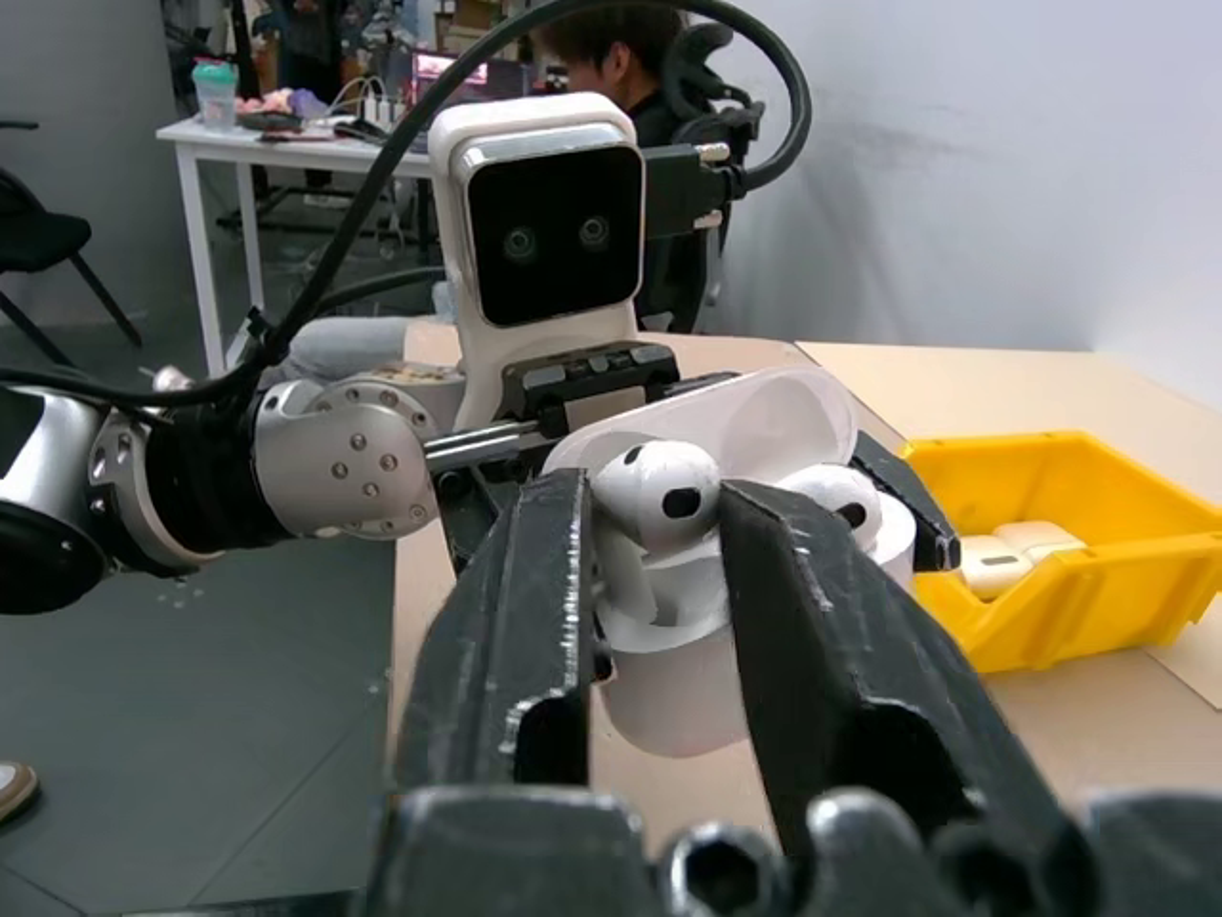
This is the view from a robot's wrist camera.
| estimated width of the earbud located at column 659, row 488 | 15 millimetres |
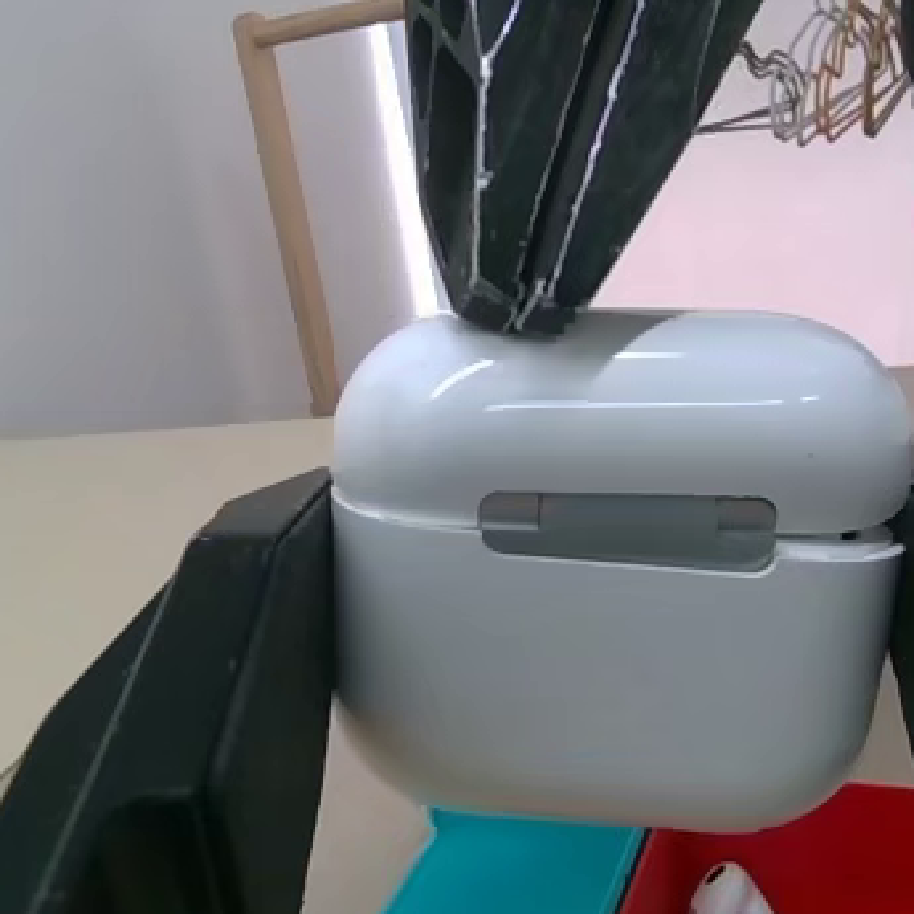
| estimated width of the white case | 47 millimetres |
